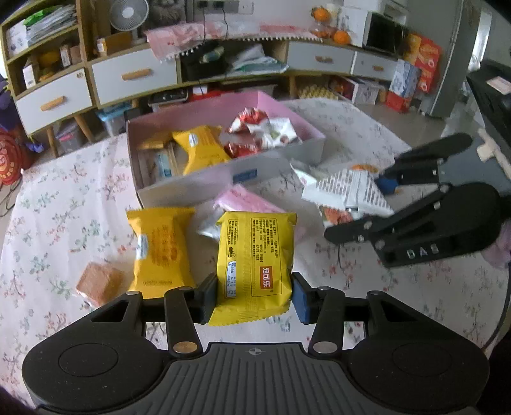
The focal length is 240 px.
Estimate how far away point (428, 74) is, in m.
1.144
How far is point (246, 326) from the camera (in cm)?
19.0
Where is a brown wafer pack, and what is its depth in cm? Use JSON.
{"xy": [99, 282], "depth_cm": 18.3}
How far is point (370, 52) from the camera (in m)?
1.095
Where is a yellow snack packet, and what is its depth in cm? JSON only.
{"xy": [255, 262], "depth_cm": 13.9}
